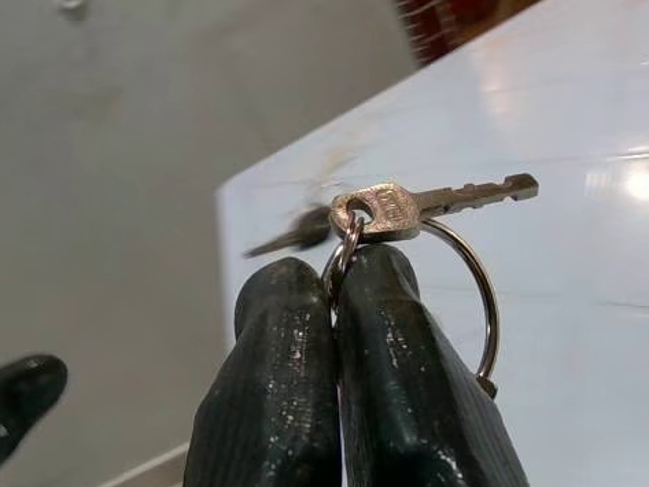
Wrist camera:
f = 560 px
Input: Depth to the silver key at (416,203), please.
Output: 0.107 m
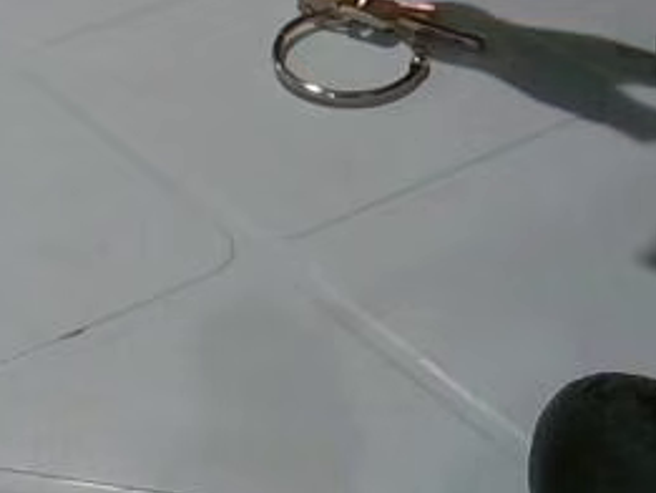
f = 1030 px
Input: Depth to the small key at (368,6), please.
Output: 0.305 m
